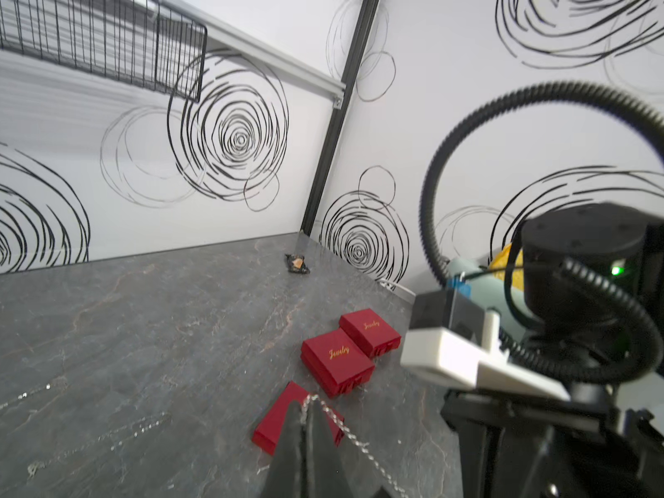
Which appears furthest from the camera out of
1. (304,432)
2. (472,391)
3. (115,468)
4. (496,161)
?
(496,161)

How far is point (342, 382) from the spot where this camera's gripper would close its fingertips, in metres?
0.328

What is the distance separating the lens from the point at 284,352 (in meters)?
0.452

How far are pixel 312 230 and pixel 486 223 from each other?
0.520m

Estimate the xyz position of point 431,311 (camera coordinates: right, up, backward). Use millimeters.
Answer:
(58, -35, -173)

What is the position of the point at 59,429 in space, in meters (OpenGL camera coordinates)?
(-0.280, -0.173, -0.255)

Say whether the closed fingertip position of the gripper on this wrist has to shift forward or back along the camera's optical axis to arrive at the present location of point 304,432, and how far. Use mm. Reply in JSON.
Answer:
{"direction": "back", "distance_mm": 19}

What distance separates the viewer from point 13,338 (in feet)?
1.019

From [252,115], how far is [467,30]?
507 millimetres

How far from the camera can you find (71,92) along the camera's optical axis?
15.67 inches

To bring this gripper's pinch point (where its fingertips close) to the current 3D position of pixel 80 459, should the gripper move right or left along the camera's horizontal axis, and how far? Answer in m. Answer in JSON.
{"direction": "left", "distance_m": 0.234}

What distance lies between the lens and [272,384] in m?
0.393

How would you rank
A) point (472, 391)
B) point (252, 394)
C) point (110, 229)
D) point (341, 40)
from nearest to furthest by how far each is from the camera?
point (472, 391) < point (252, 394) < point (110, 229) < point (341, 40)

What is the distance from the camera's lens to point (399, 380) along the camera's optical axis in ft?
1.599

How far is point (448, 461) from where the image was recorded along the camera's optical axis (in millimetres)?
391

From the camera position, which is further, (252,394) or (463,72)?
(463,72)

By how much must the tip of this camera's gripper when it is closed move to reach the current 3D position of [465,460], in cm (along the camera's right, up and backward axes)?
(9.2, -7.2, -8.7)

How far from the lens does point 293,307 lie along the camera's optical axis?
562 millimetres

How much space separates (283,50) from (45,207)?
0.559 meters

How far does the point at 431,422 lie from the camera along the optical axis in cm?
43.6

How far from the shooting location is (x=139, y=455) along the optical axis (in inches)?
10.37

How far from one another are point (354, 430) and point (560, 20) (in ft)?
2.480

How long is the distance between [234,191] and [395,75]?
1.655 ft

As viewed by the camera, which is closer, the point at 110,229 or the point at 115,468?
the point at 115,468

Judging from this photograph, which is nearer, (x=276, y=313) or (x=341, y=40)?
(x=276, y=313)

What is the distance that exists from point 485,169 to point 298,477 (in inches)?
28.54

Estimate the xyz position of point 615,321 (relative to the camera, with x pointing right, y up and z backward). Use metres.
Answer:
(0.174, -0.042, -0.192)
